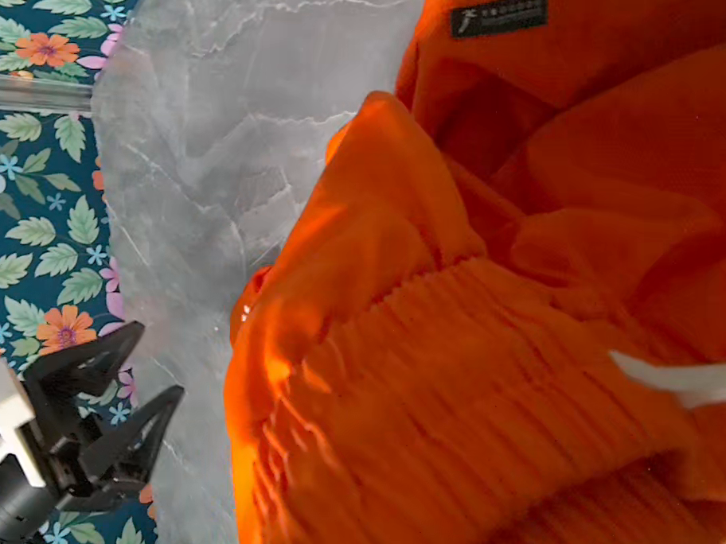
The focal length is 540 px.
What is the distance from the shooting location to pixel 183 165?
1.951 ft

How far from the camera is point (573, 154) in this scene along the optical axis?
224 millimetres

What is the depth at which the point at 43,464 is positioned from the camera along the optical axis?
33.7cm

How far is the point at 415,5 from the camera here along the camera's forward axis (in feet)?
1.130

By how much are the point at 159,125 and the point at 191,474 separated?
41.4cm

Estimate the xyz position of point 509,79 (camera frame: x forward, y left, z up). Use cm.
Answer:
(24.1, -6.1, 7.8)

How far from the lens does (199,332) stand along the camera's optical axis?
601 mm

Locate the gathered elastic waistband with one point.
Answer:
(450, 428)

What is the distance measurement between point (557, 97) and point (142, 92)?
589 mm

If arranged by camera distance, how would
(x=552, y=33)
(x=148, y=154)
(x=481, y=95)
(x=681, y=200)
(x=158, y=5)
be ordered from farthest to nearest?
(x=148, y=154) > (x=158, y=5) > (x=481, y=95) > (x=552, y=33) > (x=681, y=200)

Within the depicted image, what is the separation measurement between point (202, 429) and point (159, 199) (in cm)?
27.4

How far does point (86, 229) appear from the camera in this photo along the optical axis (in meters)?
0.855

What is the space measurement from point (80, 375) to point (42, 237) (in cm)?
53.5

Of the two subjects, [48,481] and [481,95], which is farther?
[48,481]

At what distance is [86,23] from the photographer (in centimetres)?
70.9

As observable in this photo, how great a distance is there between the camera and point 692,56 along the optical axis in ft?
0.667

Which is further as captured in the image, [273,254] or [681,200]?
[273,254]

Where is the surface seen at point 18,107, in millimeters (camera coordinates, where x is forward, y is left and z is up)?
(805, 561, 252)
